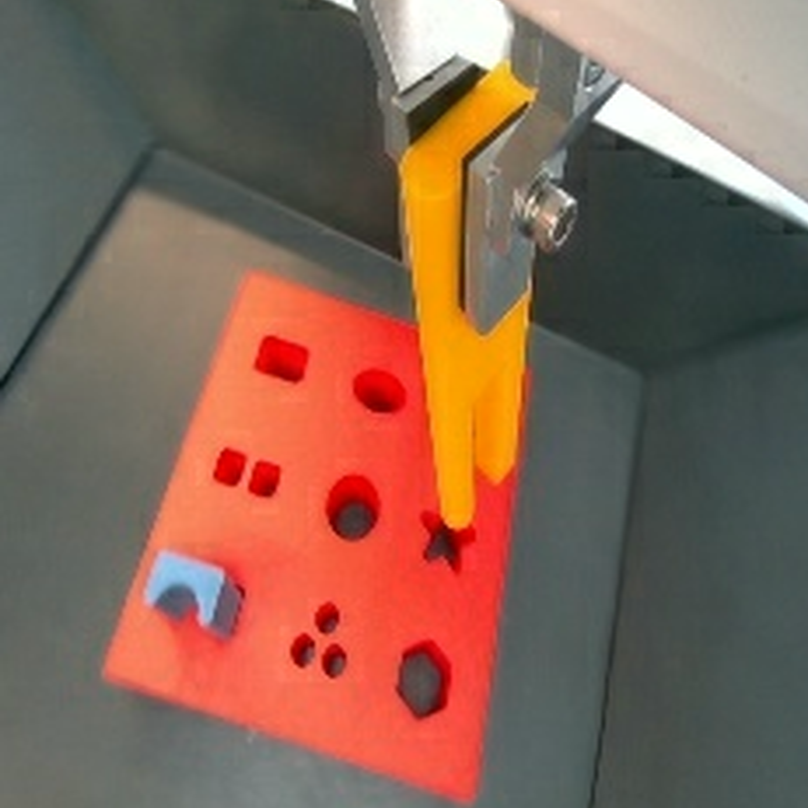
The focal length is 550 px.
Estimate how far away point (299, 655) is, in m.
0.350
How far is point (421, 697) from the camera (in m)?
0.377
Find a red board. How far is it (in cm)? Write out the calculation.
Pixel: (313, 404)
Endpoints: (176, 474), (501, 585)
Apparent span = √((501 − 176)² + (585 − 474)²) = 343 px
Real span ≈ 22.6 cm
Depth = focal length × real span ÷ apparent span = 550 × 22.6 ÷ 343 = 36.2 cm
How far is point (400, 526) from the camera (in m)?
0.374
